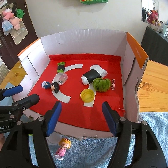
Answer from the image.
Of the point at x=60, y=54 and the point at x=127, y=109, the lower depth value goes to the point at x=127, y=109.
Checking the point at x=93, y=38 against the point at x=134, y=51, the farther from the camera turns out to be the point at x=93, y=38.
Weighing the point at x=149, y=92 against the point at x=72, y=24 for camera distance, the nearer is the point at x=149, y=92.
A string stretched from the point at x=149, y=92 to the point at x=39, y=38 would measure 173.2 centimetres.
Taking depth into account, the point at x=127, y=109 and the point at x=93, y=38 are 19.5 centimetres apart.
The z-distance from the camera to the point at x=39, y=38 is 118.4 centimetres.
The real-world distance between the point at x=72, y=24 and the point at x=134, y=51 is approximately 116.2 centimetres.
